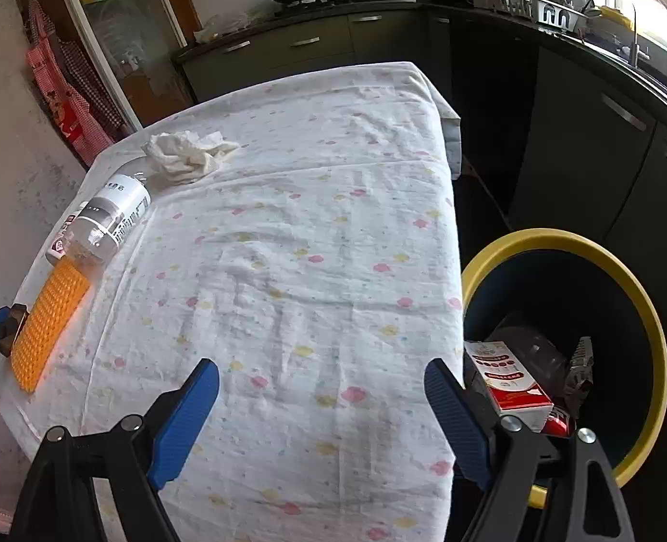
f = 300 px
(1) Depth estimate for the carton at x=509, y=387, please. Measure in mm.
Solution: 187
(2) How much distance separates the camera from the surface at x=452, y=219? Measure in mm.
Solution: 187
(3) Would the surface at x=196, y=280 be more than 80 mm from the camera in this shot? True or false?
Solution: true
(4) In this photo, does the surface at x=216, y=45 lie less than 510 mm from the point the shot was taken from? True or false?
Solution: false
